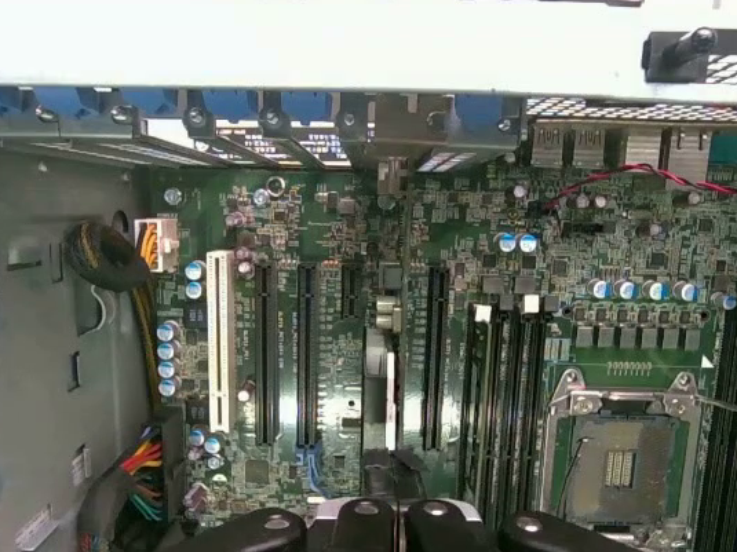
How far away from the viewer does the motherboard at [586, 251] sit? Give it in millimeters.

about 255 mm

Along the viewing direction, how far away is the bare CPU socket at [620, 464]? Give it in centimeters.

about 26.7 cm

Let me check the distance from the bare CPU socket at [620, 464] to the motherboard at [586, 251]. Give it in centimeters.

about 10.9 cm

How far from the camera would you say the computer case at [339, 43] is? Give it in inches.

about 4.0 in

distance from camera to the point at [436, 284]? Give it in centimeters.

about 25.0 cm

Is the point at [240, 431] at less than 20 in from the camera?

yes

